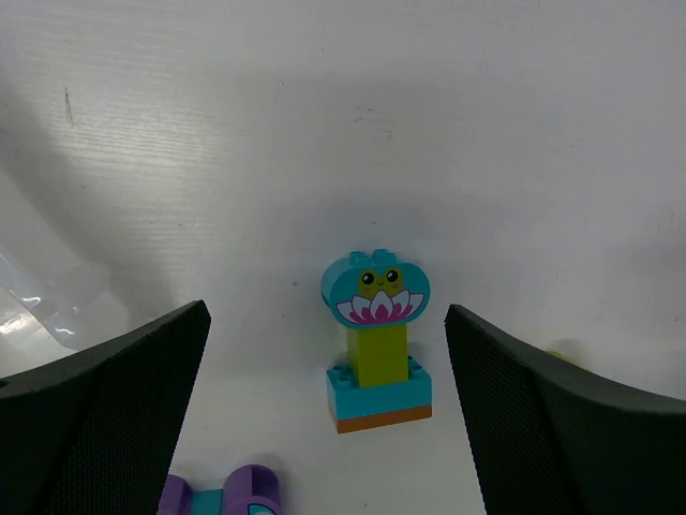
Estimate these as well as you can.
Input: Is the turquoise lego at (351,401) inside the sphere of radius 30 centimetres centered on the gripper fingertips?
Output: Yes
Input: Should the gripper translate right or left in the image frame to decrease separation from the lime green lego at (377,351)?
Output: Right
